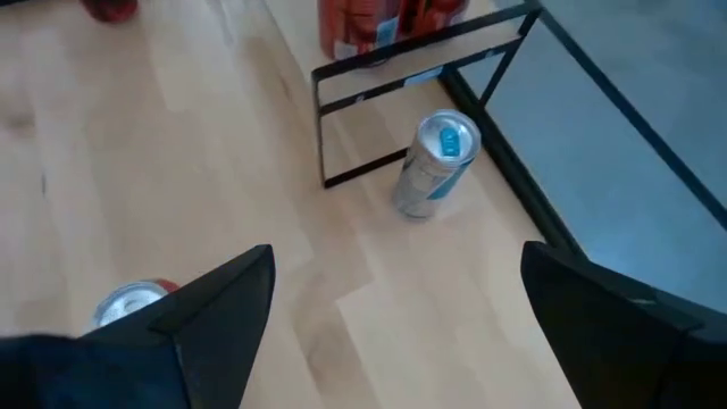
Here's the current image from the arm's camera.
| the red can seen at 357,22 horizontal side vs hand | left |
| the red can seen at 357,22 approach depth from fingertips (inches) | 7.4 |
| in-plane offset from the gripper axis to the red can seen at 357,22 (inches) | 0.6 to the left; 3.3 up |
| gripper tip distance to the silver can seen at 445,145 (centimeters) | 21.2 |
